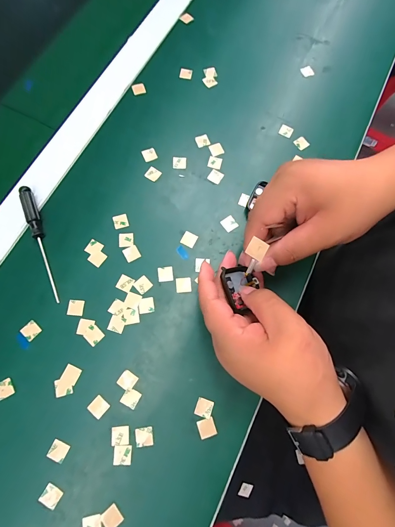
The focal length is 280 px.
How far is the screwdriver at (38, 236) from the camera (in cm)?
29.6
